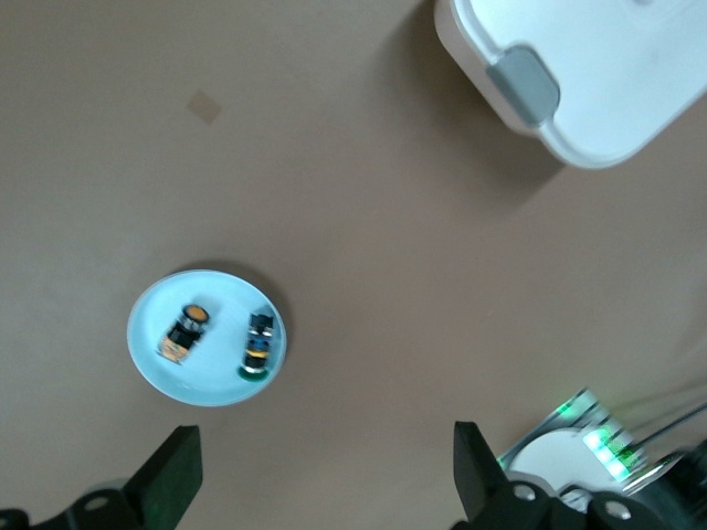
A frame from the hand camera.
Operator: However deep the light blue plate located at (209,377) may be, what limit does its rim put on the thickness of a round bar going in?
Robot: 18 cm
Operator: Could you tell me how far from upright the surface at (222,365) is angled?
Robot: 88 deg
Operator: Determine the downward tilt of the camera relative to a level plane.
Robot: 71 deg
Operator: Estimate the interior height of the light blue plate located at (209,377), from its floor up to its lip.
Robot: 2 cm
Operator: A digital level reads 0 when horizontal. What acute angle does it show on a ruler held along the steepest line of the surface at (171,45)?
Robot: 0 deg
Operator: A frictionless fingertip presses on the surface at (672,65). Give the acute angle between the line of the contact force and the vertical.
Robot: 4 deg
